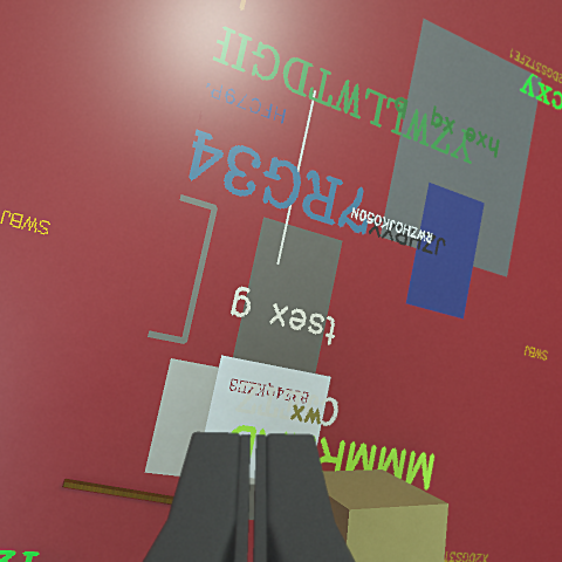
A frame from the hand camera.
- How much should the hand move up or down, in its own frame, to line up with the cube near <386, 516>?
[A] down: 0.081 meters
[B] up: 0.081 meters
- A
- What left-right and up-down translation of the end effector aligns it with the hex key near <117, 491>, leaving depth alone?
[A] left: 0.051 meters; down: 0.075 meters
[B] right: 0.051 meters; up: 0.075 meters
[C] right: 0.051 meters; down: 0.075 meters
[D] left: 0.051 meters; up: 0.075 meters
- A
- how far left or right do the fingers have to go to be in line with the cube near <386, 516>
[A] right: 0.046 meters
[B] left: 0.046 meters
- A
- Distance from the end of the fingers to the spot at pixel <204, 363>, please.
[A] 0.106 meters
[B] 0.068 meters
- A
- How far must the jaws travel forward to reach the level of the hex key near <117, 491>?
[A] 0.059 meters
[B] 0.029 meters
[C] 0.015 meters
- A
- Does the TCP fall short of the cube near <386, 516> after 0.1 meters along its heading?
[A] Yes
[B] No
- B
